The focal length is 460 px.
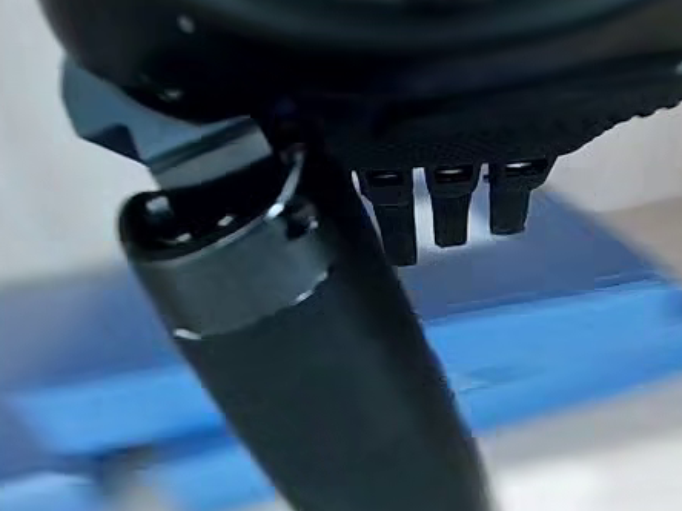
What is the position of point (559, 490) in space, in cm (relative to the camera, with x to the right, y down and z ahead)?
(9.9, 10.7, 19.4)

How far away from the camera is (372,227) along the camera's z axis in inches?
3.02

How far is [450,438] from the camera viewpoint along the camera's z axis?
86 mm

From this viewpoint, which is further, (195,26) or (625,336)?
(625,336)

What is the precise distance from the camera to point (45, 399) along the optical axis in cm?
21.9

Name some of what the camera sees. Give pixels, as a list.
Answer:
- blue folder (569, 335)

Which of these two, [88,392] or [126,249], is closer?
[126,249]

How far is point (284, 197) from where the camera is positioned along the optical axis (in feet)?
0.205

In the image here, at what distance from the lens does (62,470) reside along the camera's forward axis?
0.238m

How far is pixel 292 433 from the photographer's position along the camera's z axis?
7.2 centimetres

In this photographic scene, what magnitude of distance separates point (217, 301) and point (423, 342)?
0.038 metres

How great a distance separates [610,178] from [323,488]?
38.5 cm

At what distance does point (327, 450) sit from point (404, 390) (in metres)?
0.016

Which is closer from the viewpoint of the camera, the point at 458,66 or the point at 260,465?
the point at 458,66

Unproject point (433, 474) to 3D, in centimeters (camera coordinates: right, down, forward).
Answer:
(1.8, 4.2, 8.5)

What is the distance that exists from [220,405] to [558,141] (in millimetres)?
67

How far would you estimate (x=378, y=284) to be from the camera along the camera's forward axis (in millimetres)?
73

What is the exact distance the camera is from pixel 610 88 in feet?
0.174
